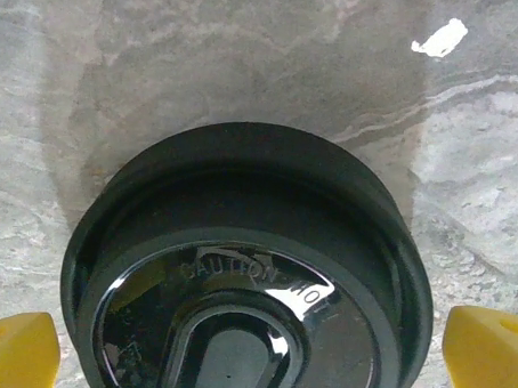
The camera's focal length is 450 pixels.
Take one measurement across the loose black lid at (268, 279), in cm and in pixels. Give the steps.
Real size ≈ 8.6 cm
Edges: (61, 279), (427, 279)
Apparent size = 427 − 61 = 366 px
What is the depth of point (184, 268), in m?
0.088
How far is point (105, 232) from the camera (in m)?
0.102
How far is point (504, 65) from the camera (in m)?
0.101
